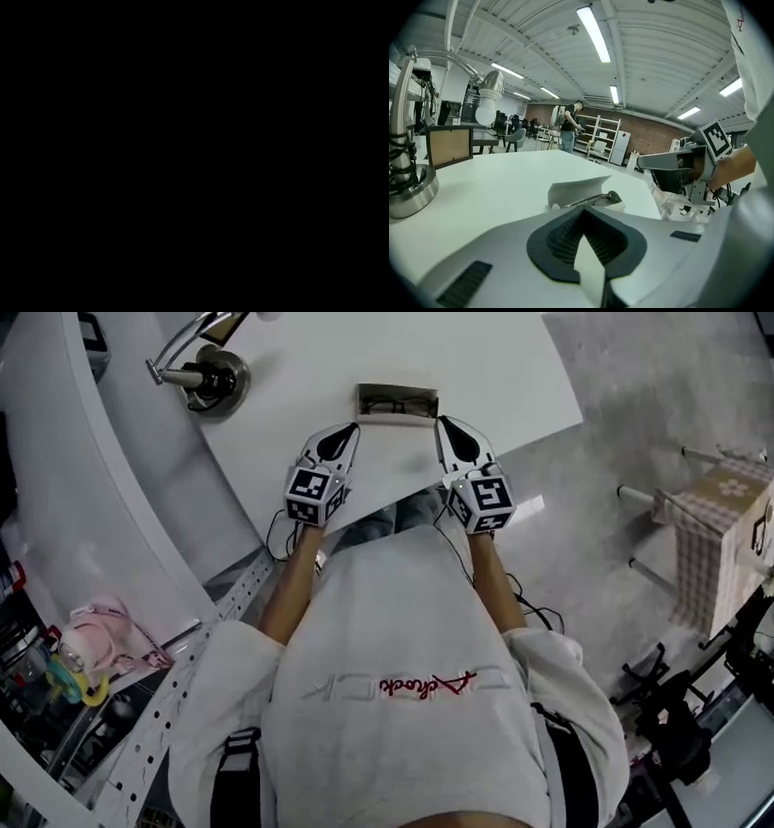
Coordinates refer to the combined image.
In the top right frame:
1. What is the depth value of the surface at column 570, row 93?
Approximately 459.3 cm.
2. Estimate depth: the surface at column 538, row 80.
Maybe 353.8 cm.
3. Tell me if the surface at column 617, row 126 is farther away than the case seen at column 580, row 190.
yep
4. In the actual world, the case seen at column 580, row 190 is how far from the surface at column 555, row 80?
About 456.1 cm.
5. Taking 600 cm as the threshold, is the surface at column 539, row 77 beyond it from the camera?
nope
